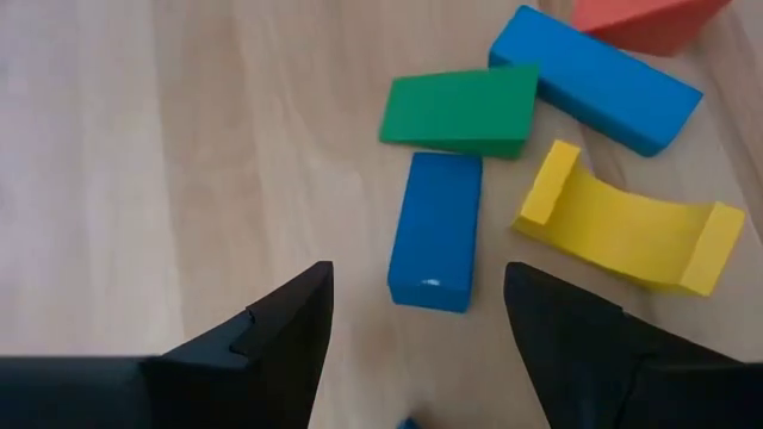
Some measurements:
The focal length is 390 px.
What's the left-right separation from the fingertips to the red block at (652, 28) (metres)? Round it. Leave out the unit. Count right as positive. 0.09
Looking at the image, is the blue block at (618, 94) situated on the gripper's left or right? right
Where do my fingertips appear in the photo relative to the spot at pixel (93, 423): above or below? above
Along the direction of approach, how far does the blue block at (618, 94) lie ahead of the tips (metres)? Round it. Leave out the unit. 0.05
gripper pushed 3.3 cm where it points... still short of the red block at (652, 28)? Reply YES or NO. YES
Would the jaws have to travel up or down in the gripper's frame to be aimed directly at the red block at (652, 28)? up
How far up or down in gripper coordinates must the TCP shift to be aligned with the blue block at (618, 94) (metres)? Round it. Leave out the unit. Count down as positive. -0.05
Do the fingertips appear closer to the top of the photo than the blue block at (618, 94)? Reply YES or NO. NO
